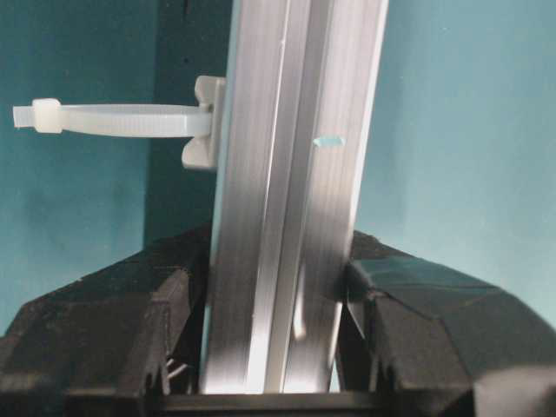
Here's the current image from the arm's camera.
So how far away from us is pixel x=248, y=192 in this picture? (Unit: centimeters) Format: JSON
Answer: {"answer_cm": 11.7}
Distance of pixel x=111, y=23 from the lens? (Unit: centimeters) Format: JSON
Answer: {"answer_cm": 15.6}
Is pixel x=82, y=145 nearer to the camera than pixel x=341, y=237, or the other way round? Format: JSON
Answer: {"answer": "pixel x=341, y=237"}
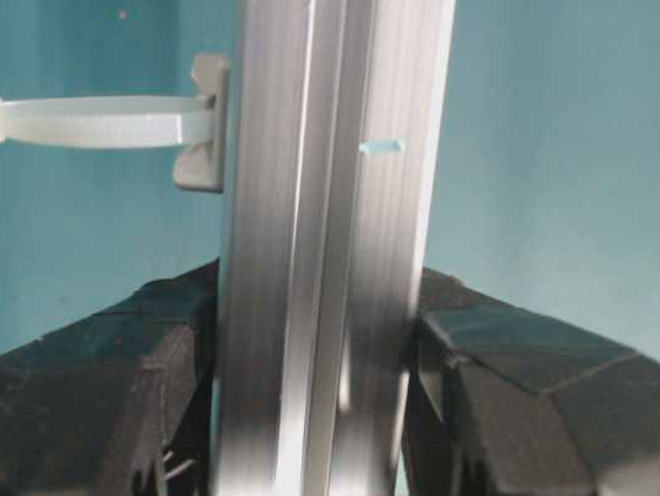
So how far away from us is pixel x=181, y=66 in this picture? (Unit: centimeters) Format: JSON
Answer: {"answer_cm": 31.3}
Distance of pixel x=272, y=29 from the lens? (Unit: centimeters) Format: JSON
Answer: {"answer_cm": 11.1}
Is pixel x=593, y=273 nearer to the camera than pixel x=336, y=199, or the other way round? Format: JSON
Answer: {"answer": "pixel x=336, y=199"}
